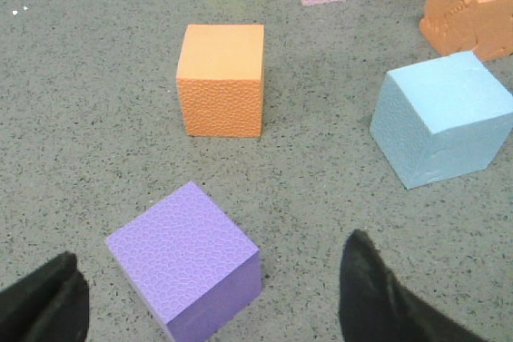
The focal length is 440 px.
**Ignore everything else; how wide is the purple cube near 191,263?**
Something like 6.0 centimeters.

**I want to know how far the purple cube near 191,263 is from the camera.**
About 22.6 centimeters.

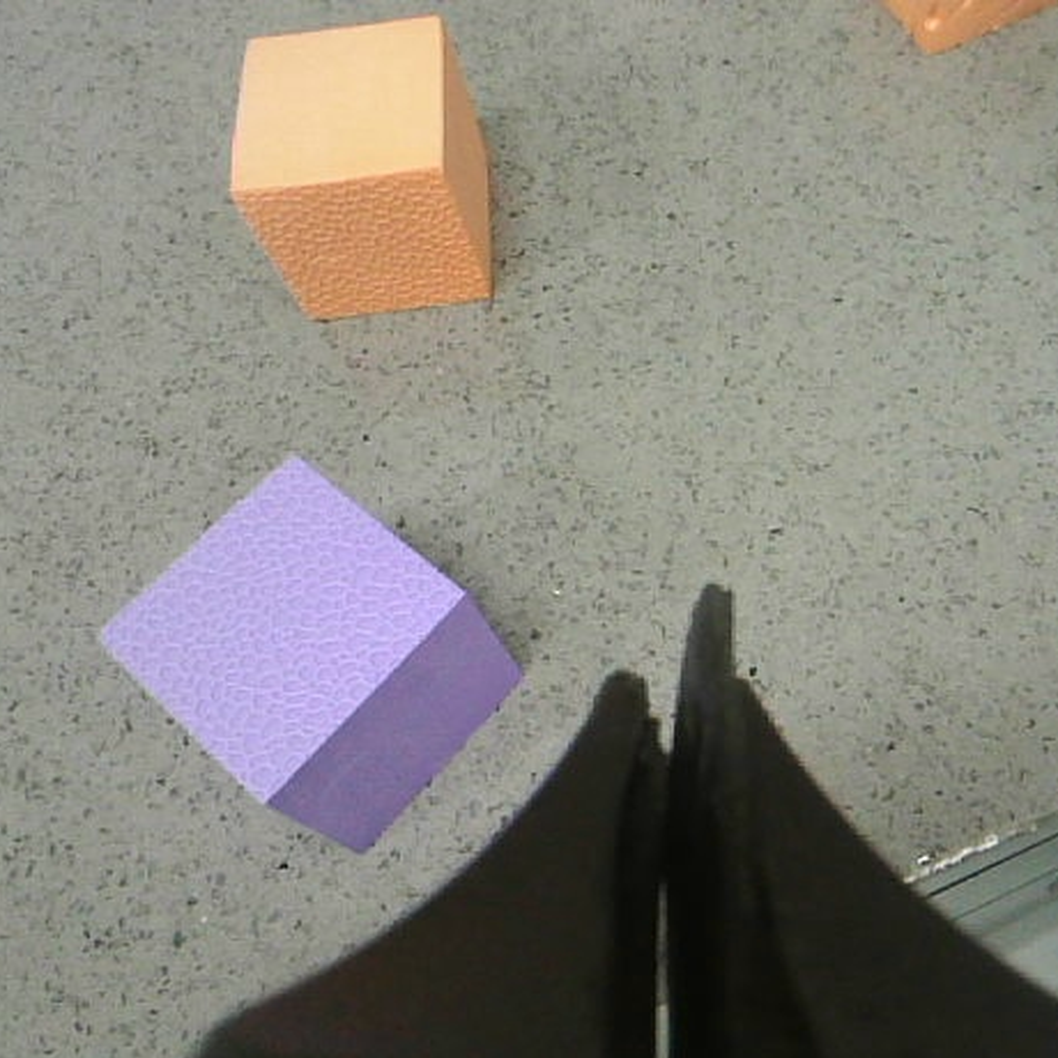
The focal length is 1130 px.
**I want to know how far the purple cube near 307,645 is from the camera.**
About 24.8 centimeters.

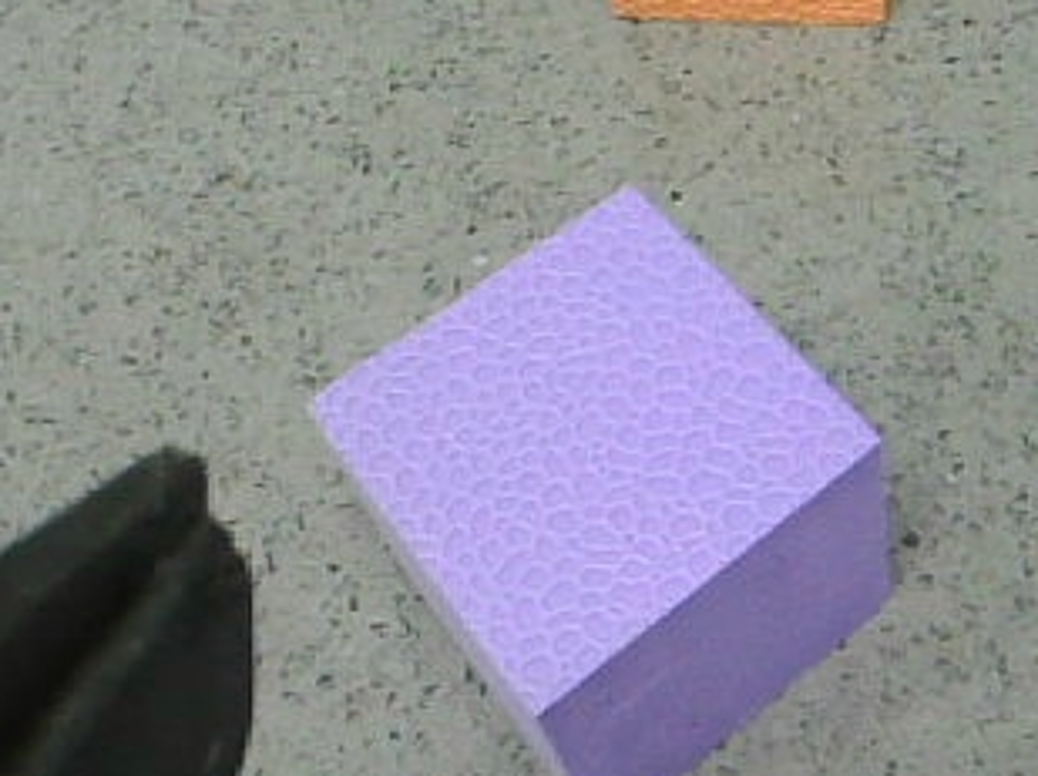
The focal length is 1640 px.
**I want to know how far the purple cube near 629,492 is from the camera.**
About 22.6 centimeters.

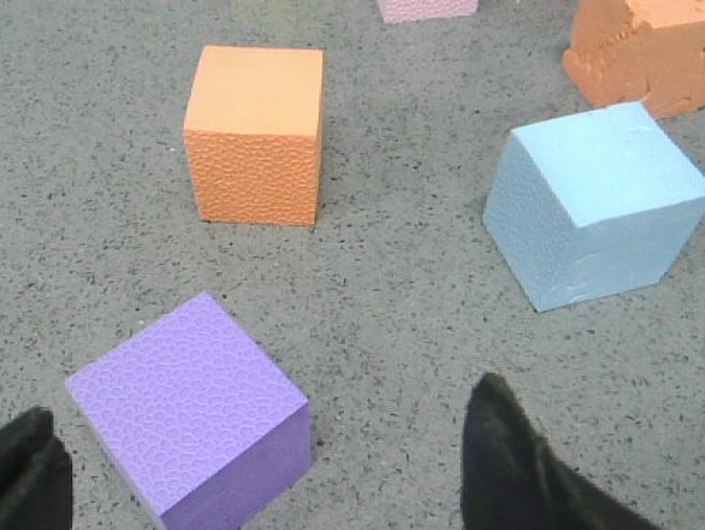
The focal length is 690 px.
**I want to know how far the purple cube near 200,421 is from the camera.**
About 22.5 centimeters.

